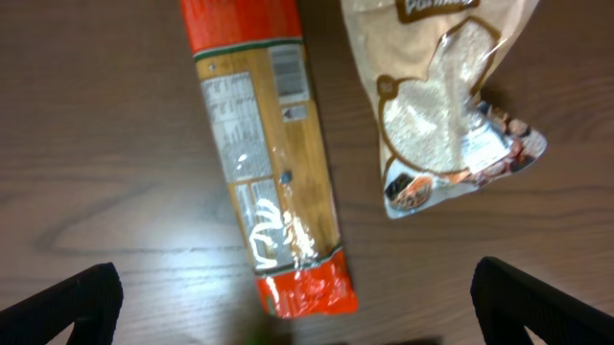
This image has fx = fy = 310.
What depth does the camera see the white grain bag @ (446, 115) at? Tell me briefly. Depth: 265 millimetres.
The point at (377, 288) — depth? Tell me briefly. Around 313 millimetres.
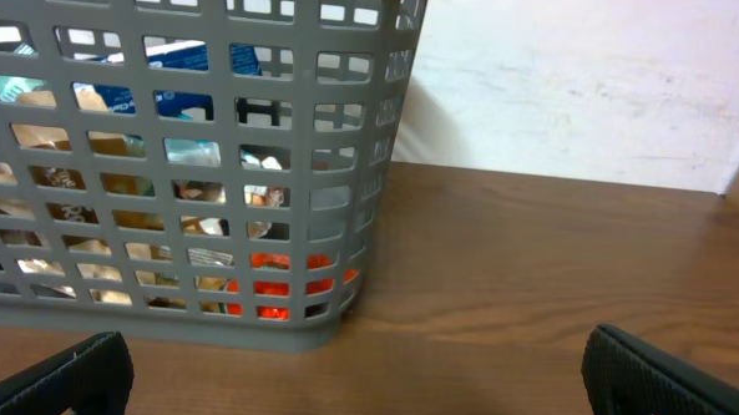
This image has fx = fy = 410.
What depth does the camera see the pale wall @ (597, 76) at? Tell me briefly. Depth: 543 millimetres.
The basket wall @ (161, 325) — depth? Tell me briefly. Around 284 millimetres.
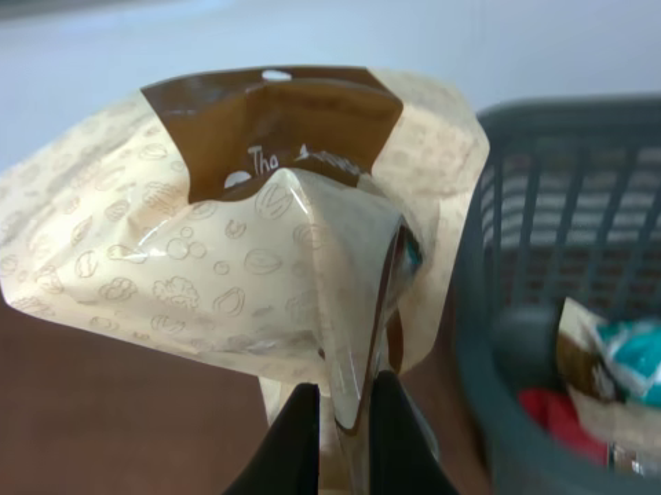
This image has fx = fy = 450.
What depth does the camera see the point at (657, 314) at? Tell me briefly. Depth: 489 millimetres.
The point at (652, 146) — depth? Tell me briefly. Around 360 millimetres.
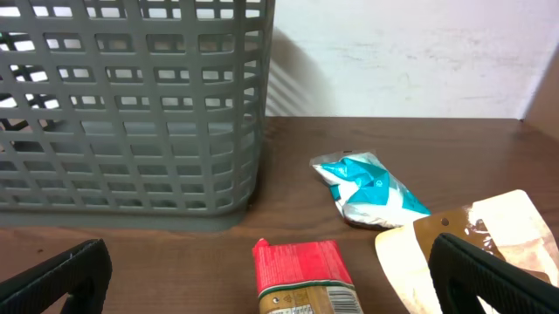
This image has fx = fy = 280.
What depth does the camera see the point at (164, 96) at? Tell me briefly. Depth: 219 millimetres.
The point at (86, 58) — depth? Tell me briefly. Around 202 millimetres.
